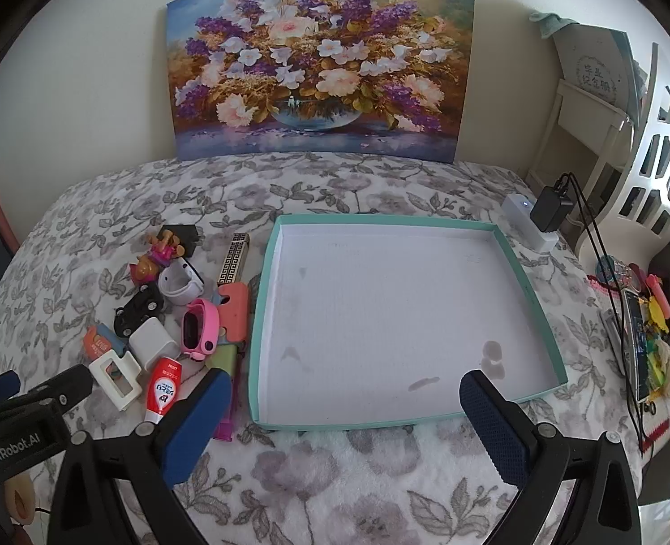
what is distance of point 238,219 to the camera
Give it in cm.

I'd estimate 36.4 centimetres.

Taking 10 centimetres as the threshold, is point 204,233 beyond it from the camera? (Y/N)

Y

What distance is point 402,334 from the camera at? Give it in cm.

Close to 25.2 centimetres.

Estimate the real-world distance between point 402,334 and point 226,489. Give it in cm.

Around 21.1 centimetres.

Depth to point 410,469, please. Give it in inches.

It's roughly 6.7 inches from the lens.

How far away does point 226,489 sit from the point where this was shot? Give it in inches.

About 6.1 inches.

